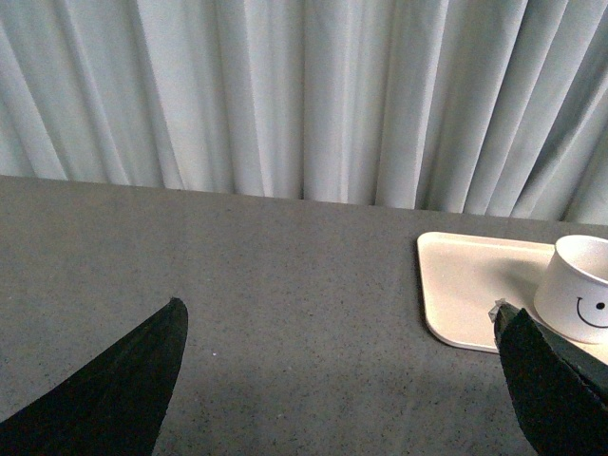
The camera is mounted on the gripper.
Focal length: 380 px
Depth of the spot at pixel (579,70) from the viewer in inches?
20.4 inches
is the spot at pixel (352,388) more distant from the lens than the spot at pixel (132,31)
No
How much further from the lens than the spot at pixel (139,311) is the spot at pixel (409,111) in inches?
5.2 inches
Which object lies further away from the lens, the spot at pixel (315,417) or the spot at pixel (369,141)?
The spot at pixel (369,141)
